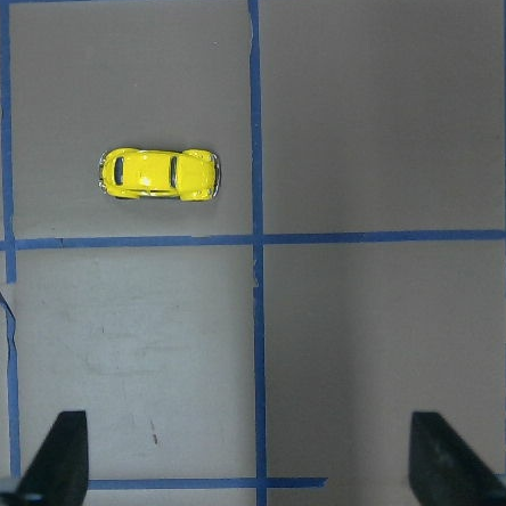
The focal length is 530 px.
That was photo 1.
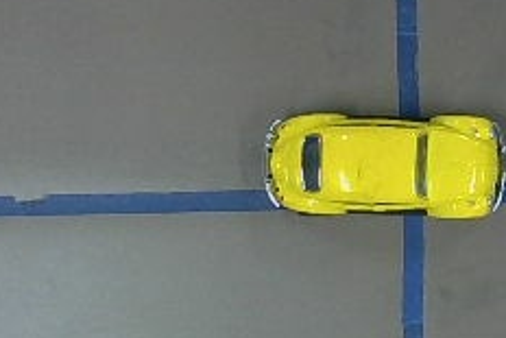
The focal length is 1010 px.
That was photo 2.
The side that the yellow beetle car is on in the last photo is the right.
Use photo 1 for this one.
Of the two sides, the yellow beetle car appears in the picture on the left.
